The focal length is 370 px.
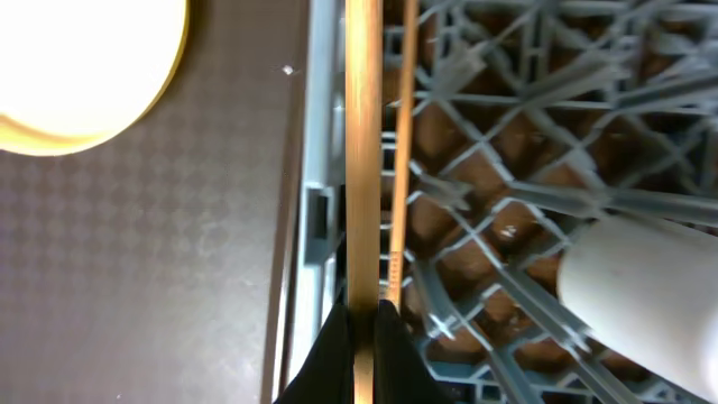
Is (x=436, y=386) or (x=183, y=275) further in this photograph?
(x=183, y=275)

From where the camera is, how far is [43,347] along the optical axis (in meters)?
0.260

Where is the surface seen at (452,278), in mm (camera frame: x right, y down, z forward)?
(62, 50, 231)

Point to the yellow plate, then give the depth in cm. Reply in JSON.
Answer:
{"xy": [77, 67], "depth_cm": 23.4}

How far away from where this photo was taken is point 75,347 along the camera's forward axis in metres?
0.258

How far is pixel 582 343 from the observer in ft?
0.466

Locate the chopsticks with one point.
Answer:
(364, 157)

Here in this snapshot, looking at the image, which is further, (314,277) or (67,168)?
(67,168)

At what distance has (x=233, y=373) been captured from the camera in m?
0.253

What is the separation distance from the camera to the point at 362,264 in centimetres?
9.0

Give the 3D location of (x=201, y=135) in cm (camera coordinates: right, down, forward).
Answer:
(-10.0, -4.2, 23.5)

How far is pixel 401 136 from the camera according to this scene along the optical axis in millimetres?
212

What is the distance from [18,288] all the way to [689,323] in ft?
1.257

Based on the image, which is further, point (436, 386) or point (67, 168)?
point (67, 168)

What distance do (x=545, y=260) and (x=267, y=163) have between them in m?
0.184

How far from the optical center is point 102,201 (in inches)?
9.62

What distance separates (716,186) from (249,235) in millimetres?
277

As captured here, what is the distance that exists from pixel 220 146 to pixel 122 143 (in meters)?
0.067

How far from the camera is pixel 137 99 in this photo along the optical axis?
230mm
